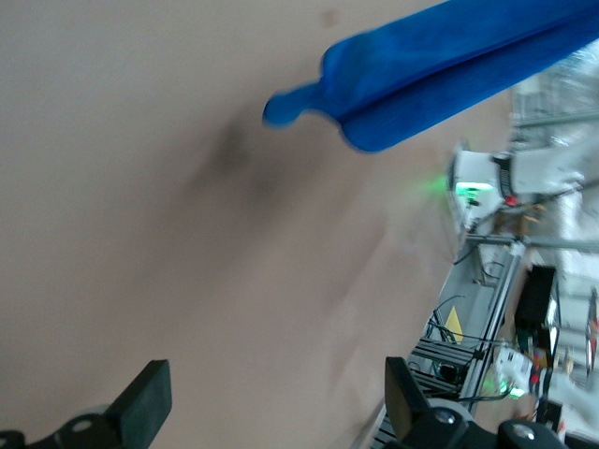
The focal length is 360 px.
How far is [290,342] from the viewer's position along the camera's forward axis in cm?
55.7

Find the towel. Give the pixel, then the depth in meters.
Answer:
(448, 65), 0.286 meters

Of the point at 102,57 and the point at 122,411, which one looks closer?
the point at 122,411

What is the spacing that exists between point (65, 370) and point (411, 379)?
1.112ft

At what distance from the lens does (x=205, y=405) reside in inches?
17.62

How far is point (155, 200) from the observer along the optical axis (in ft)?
1.281

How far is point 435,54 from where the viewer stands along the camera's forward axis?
0.935ft

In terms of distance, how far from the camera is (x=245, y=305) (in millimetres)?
488

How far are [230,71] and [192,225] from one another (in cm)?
20.1

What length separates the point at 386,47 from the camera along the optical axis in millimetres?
302

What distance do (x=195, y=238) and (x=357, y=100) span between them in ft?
0.793

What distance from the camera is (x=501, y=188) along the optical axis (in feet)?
3.156

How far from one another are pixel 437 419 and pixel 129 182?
1.174 ft

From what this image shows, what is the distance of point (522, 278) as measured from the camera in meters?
1.887

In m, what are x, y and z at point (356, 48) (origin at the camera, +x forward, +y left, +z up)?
(0.314, -0.047, 0.157)

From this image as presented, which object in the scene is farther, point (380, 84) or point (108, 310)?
point (108, 310)

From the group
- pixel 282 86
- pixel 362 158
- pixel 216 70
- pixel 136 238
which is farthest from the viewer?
pixel 362 158

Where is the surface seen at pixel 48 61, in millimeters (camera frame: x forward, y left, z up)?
(315, 222, 146)
